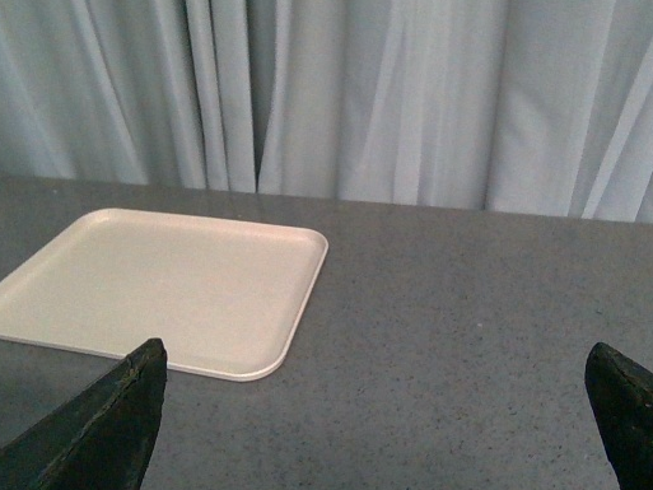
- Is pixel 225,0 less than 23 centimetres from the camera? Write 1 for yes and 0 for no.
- 0
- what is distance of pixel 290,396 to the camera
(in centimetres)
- roughly 39.5 centimetres
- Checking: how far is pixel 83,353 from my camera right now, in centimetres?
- roughly 44.2 centimetres
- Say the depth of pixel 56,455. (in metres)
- roughly 0.068 metres
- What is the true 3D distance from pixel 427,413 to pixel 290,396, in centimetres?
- roughly 10.5 centimetres
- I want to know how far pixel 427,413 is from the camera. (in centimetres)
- roughly 37.8 centimetres
